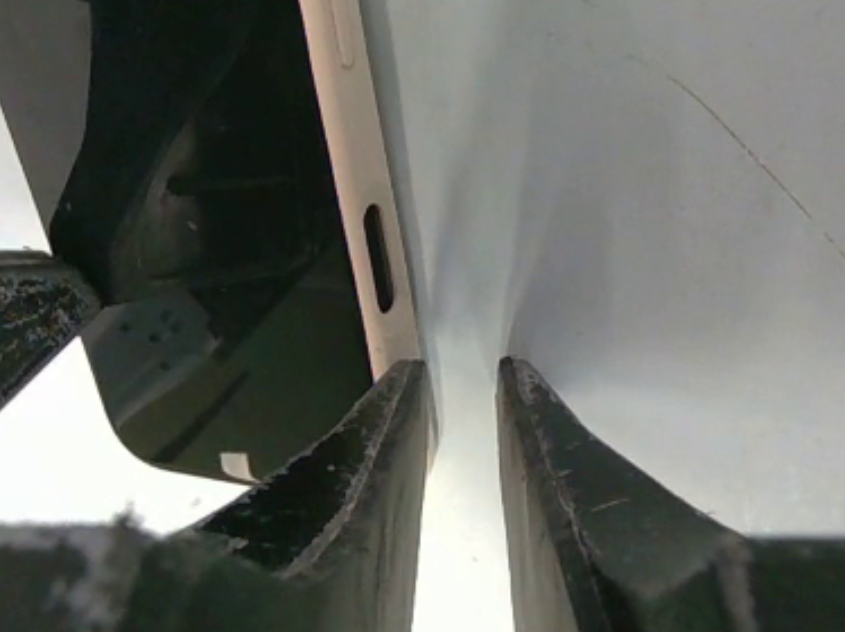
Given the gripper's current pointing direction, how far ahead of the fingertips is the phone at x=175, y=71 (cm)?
Approx. 4.1 centimetres.
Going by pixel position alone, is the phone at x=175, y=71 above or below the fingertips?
In the image, the phone at x=175, y=71 is above the fingertips.
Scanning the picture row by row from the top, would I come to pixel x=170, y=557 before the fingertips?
No.
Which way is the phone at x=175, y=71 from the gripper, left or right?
I'm going with left.
